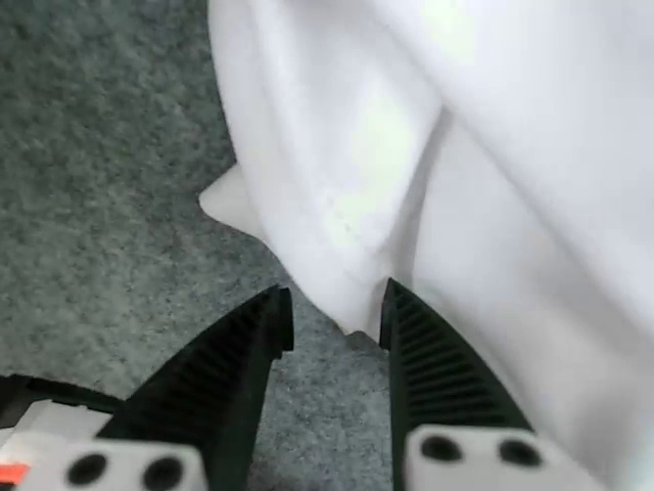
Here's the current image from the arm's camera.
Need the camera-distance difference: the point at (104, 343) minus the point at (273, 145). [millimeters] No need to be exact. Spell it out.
fifty-one millimetres

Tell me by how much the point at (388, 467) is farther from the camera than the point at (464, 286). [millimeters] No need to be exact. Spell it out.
sixty-one millimetres

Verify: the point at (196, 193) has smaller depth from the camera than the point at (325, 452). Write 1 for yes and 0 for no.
1

